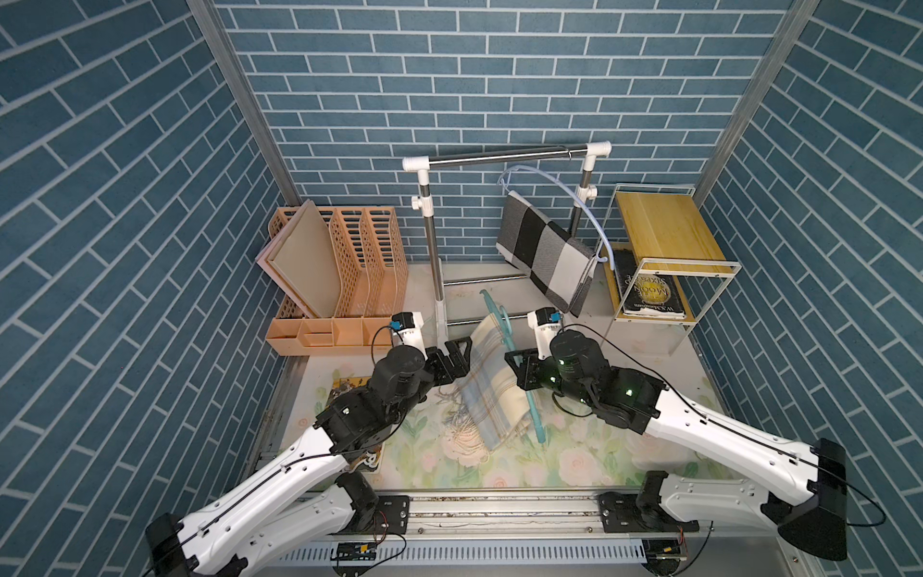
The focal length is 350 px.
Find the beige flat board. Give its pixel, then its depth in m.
(306, 266), 1.005 m
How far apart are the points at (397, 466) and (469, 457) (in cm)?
16.8
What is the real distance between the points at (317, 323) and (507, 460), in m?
0.616
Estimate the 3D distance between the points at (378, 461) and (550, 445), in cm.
40.5
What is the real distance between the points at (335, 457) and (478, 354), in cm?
45.6
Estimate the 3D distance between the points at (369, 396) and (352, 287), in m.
0.662
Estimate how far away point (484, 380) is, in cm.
85.0
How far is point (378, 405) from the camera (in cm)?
52.4
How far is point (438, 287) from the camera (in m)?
1.016
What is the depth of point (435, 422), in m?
0.884
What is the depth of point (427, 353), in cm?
61.7
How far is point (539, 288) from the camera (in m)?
1.018
